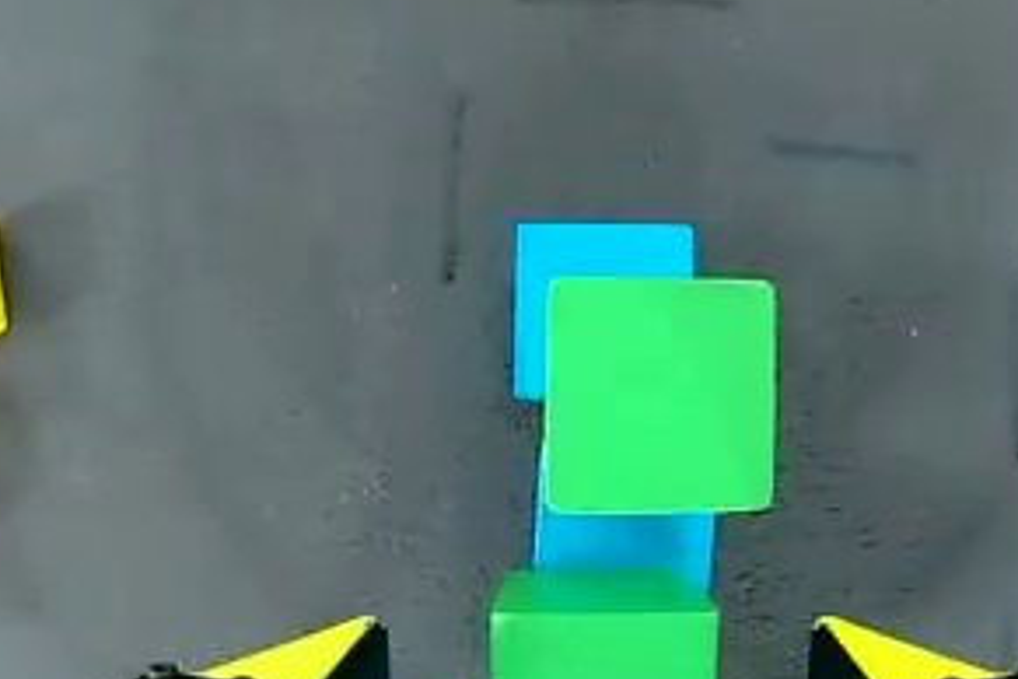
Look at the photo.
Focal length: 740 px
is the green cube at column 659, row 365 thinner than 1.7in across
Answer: Yes
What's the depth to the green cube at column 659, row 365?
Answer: Roughly 0.094m
